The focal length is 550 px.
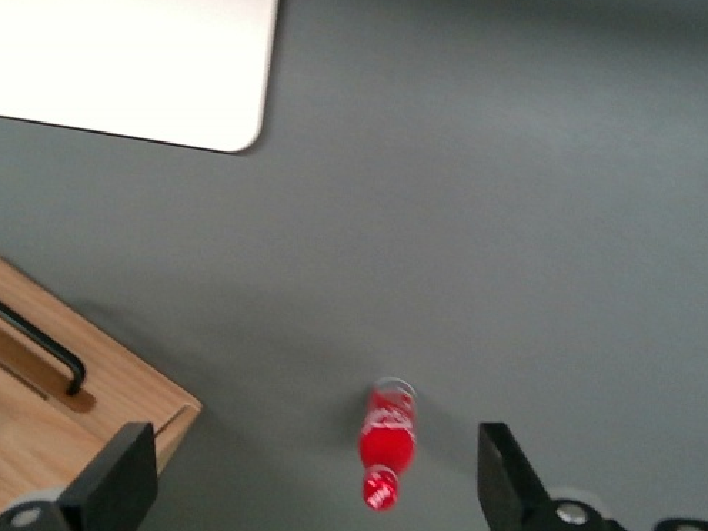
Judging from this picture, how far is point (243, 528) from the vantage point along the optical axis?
0.675 m

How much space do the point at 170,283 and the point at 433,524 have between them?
16.25 inches

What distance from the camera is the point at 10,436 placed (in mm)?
445

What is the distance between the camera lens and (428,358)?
2.016ft

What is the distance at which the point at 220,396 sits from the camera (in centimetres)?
65.0

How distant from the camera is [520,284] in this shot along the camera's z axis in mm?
590

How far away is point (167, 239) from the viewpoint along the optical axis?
2.052 feet

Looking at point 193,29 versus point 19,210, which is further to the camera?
point 19,210

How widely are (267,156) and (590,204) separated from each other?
34.5cm

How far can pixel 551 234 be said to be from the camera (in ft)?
1.896

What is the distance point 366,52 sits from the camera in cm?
56.9

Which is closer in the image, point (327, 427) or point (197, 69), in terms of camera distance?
point (197, 69)

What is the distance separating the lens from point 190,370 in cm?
65.0

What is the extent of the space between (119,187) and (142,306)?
0.140m

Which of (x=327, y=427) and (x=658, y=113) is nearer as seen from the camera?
(x=658, y=113)

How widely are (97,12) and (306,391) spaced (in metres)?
0.485

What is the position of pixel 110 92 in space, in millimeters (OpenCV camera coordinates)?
(-273, -195, 602)

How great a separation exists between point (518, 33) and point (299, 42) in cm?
22.7

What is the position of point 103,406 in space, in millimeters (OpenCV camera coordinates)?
(-249, 140, 545)

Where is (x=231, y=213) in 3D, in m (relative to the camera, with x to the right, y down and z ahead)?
(-0.137, -0.059, 0.613)

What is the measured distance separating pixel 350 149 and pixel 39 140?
1.190 feet
